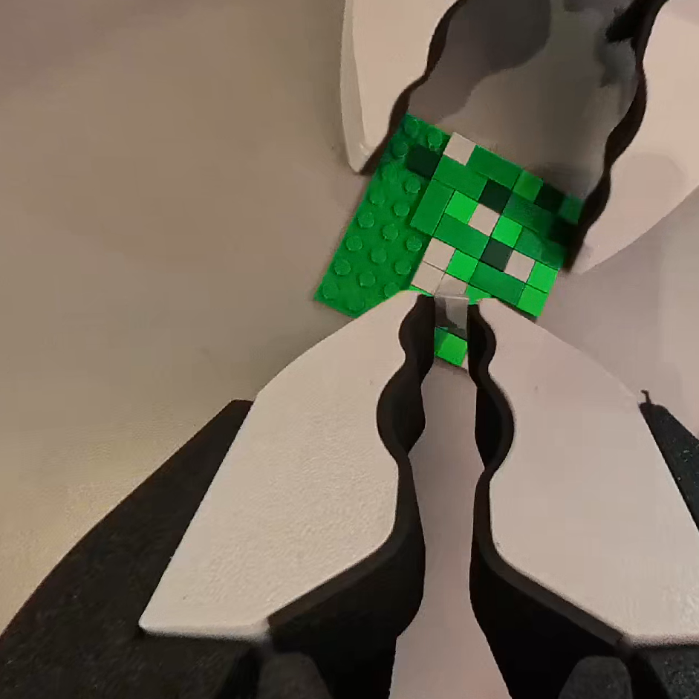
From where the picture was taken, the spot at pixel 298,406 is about 0.096 m away.
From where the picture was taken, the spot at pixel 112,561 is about 0.075 m away.
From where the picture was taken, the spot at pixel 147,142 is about 0.189 m away.
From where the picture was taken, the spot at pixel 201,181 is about 0.188 m away.
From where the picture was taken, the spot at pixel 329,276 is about 0.183 m away.
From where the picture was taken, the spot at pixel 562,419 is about 0.087 m away.
